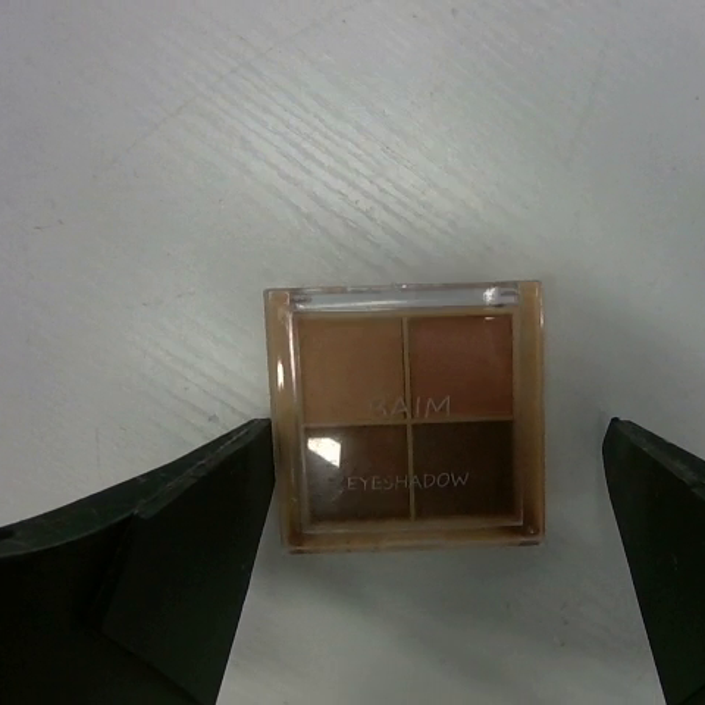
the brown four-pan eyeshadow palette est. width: 0.066 meters.
